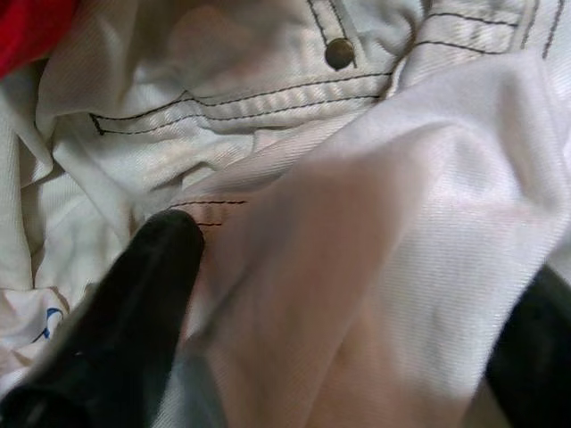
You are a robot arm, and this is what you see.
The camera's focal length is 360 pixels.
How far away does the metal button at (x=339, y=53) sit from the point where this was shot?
It's about 0.092 m away.
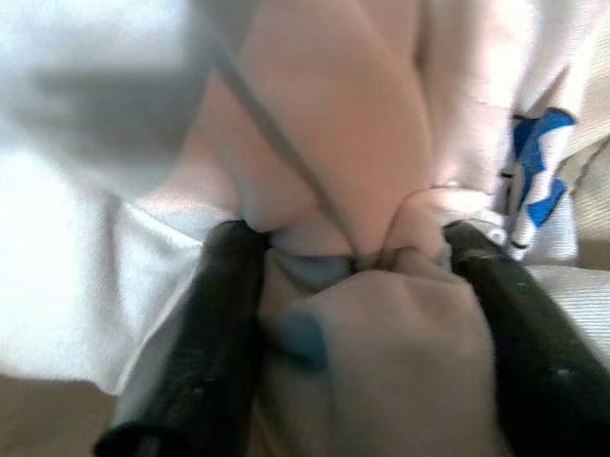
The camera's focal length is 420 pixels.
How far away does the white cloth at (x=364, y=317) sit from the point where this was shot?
It's about 0.062 m away.
